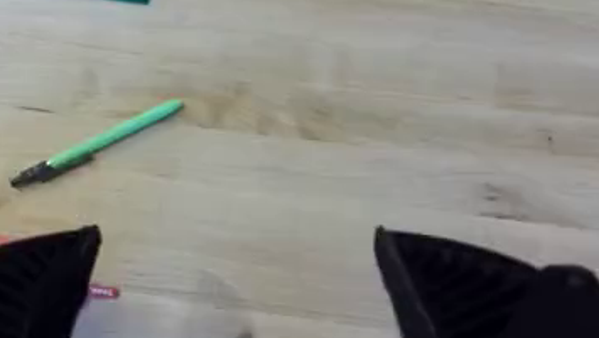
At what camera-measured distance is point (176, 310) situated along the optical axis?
43.0 centimetres

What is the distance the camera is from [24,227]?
1.471 feet

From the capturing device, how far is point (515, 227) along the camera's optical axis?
466 millimetres

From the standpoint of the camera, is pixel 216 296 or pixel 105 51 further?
pixel 105 51

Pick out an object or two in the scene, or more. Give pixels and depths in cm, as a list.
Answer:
- green pen (98, 144): 47.2 cm

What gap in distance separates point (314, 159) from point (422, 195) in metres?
0.084

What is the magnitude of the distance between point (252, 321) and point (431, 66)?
0.823 feet

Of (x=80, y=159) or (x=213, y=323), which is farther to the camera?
(x=80, y=159)

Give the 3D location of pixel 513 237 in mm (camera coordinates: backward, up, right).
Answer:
(-462, -50, 152)

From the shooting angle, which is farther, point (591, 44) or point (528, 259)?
point (591, 44)

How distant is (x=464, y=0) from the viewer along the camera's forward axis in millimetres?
544

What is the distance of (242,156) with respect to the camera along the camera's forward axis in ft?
1.572

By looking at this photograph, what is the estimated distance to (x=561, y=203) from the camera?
0.474 m

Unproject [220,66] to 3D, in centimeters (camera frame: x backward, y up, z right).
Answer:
(-51.0, 8.5, -6.6)

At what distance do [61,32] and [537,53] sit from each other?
1.301 feet

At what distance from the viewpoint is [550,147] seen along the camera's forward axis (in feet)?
1.615

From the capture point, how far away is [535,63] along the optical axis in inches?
20.55

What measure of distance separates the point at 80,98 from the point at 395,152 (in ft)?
0.844
